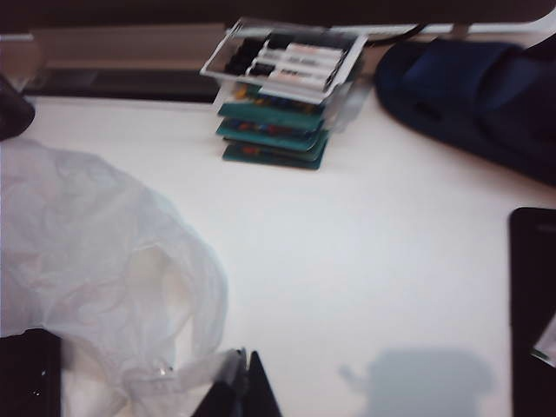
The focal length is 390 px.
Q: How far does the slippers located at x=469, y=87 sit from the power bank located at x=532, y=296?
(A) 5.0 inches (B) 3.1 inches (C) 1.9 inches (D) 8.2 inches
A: D
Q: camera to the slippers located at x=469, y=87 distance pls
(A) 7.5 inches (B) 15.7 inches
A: B
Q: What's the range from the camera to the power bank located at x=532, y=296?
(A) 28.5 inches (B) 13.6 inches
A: B
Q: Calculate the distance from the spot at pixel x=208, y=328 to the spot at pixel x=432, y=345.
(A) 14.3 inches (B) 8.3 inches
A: B
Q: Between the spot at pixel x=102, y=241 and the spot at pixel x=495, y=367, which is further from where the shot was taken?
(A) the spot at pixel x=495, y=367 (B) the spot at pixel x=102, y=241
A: B
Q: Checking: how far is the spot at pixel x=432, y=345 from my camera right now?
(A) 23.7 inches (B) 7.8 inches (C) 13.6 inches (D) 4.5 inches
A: C
